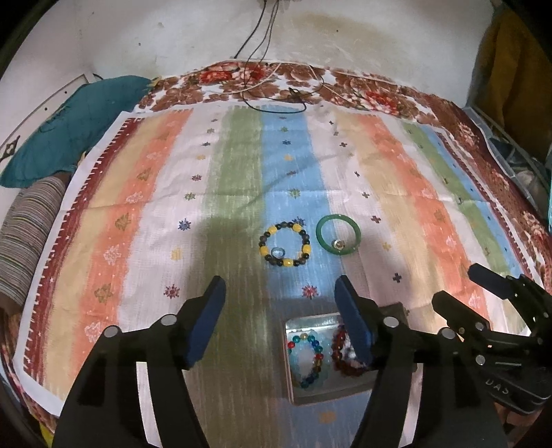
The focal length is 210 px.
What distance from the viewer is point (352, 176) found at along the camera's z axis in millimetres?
409

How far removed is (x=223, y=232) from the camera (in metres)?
0.321

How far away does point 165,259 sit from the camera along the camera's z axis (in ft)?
0.921

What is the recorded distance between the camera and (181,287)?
259 millimetres

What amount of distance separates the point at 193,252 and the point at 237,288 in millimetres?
87

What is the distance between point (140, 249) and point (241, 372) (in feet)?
0.776

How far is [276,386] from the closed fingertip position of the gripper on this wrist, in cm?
16.3

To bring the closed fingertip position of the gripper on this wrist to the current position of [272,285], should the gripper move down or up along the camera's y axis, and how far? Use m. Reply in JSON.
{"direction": "down", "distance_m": 0.043}

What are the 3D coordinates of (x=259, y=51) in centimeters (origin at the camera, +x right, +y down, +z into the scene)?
(-8.5, -74.8, 66.5)

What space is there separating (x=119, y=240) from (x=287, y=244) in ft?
0.951

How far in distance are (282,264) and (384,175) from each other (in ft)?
1.037

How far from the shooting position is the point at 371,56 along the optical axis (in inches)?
26.15

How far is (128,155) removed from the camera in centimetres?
42.6

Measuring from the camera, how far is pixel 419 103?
709mm

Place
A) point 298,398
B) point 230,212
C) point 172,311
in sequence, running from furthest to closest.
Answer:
point 230,212 → point 172,311 → point 298,398

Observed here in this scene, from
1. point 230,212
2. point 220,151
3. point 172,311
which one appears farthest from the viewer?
point 220,151

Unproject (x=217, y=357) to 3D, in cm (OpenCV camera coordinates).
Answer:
(-7.4, 15.3, 20.9)

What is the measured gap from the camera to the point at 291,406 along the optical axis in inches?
7.08

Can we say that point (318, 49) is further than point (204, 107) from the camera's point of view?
Yes

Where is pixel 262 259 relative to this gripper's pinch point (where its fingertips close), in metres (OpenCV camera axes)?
(-0.025, 0.010, 0.169)

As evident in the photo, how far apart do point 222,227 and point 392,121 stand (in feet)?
2.287

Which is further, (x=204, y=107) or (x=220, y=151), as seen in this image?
(x=204, y=107)

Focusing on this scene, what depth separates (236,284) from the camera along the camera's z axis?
0.890 feet

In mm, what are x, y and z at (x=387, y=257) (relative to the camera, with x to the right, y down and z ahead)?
(173, 48, 310)

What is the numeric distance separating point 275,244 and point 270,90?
0.623m

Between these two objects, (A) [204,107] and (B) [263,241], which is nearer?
(B) [263,241]

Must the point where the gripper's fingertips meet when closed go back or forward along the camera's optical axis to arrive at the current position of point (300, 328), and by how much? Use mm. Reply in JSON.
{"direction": "forward", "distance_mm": 102}
